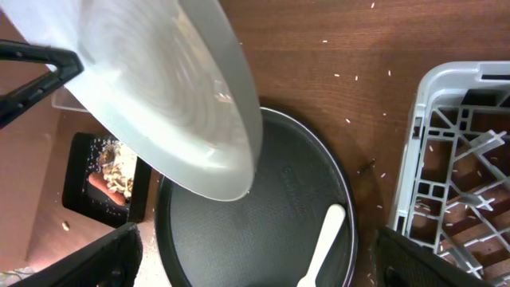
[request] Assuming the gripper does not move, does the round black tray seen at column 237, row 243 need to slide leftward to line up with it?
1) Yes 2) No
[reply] 2
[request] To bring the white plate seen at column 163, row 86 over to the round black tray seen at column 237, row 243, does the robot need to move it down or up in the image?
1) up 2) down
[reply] 2
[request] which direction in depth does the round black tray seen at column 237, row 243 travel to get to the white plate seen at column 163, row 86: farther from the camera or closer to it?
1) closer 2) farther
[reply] 1
